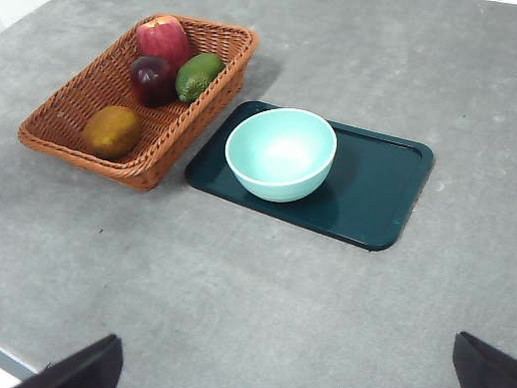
Q1. How close are the fingertips to the bowl located at (281, 152), distance-wise?
(A) 43.2 cm
(B) 21.6 cm
(C) 86.1 cm
(D) 171.6 cm
A1. (A) 43.2 cm

